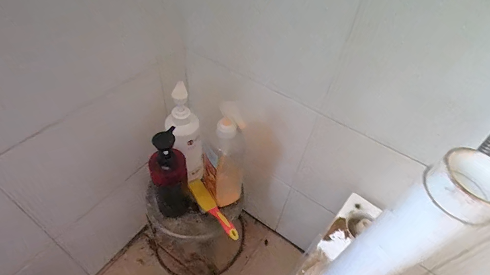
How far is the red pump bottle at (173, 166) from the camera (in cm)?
56.5
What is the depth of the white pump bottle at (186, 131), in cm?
58.7
